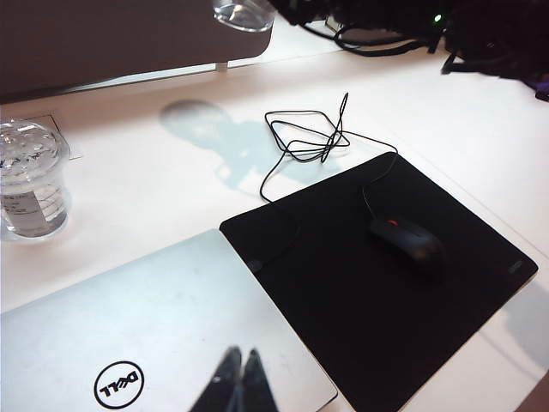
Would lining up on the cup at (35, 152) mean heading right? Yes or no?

no

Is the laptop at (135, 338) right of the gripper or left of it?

left

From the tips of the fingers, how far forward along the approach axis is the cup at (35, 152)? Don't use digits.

thirty centimetres

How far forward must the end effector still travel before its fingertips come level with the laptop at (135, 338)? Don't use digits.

twenty centimetres

